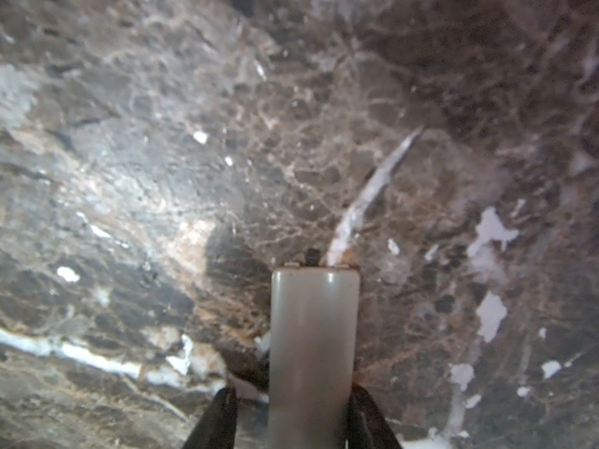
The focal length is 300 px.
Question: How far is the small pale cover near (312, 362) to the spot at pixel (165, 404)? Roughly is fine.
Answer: 5 centimetres

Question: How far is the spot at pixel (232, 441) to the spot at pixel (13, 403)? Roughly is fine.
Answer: 7 centimetres

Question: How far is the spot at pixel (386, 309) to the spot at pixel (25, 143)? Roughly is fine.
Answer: 10 centimetres

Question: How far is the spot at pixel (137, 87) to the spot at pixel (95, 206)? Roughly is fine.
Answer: 3 centimetres

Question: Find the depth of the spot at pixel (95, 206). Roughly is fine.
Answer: 8 centimetres

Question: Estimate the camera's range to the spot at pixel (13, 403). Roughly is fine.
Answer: 9 centimetres

